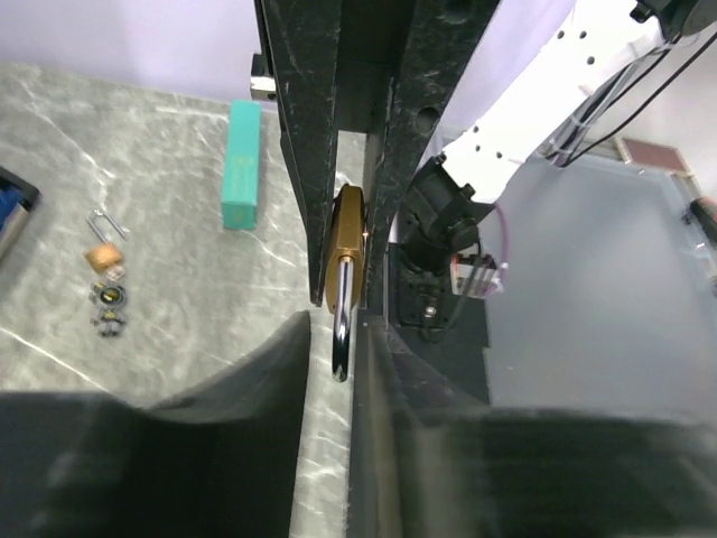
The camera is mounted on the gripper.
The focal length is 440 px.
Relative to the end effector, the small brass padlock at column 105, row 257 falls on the left.
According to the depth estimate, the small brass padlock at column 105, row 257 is 0.472 metres from the camera.
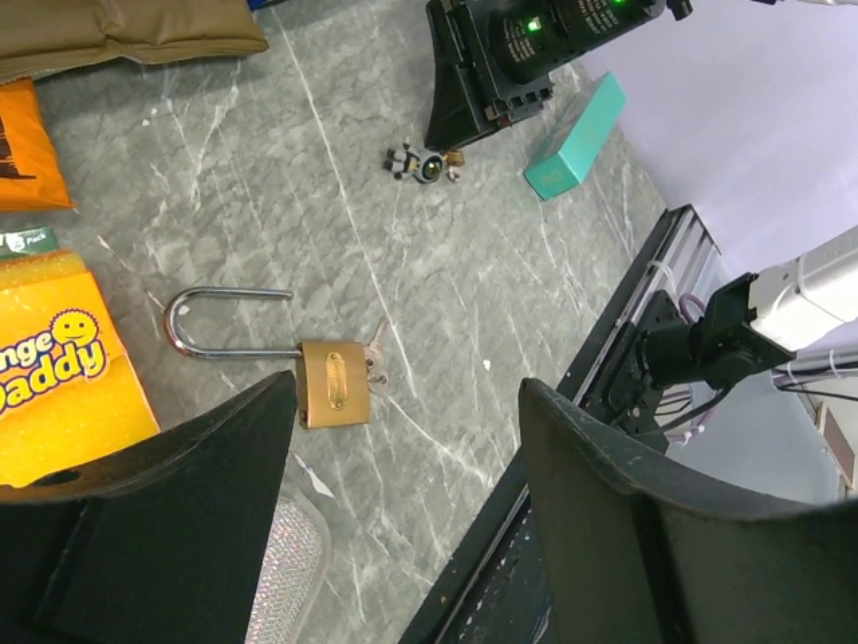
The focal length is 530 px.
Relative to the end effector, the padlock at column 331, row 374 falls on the left.
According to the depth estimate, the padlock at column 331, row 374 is 0.345 metres from the camera.
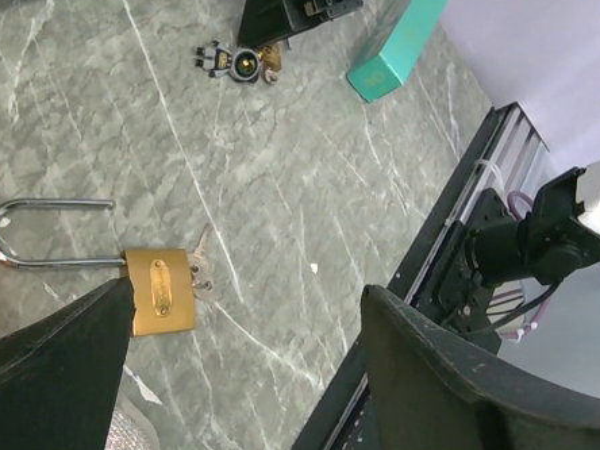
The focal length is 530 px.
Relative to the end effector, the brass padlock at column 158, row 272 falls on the left.
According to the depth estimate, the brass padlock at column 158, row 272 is 0.352 metres from the camera.
